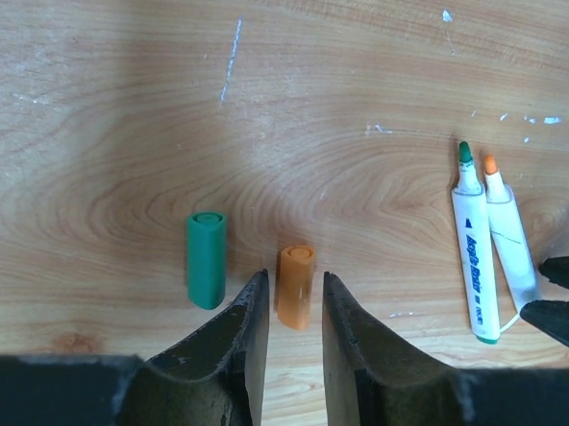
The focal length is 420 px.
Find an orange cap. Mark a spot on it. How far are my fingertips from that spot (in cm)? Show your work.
Where the fingertips would meet: at (296, 282), depth ≈ 14.9 cm
Orange cap: at (297, 256), depth ≈ 14.6 cm
Ahead = object depth - fingertip depth = 14.6 - 14.9 = -0.3 cm
Right of the fingertips ≈ 0.0 cm
Down from the fingertips ≈ -0.9 cm
Straight-line distance = sqrt(ahead^2 + right^2 + down^2) = sqrt((-0.3)^2 + 0.0^2 + (-0.9)^2) = 0.9 cm
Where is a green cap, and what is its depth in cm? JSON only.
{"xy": [207, 224], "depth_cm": 12.8}
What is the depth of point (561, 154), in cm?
17.8
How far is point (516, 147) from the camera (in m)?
0.167
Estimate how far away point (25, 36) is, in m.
0.097
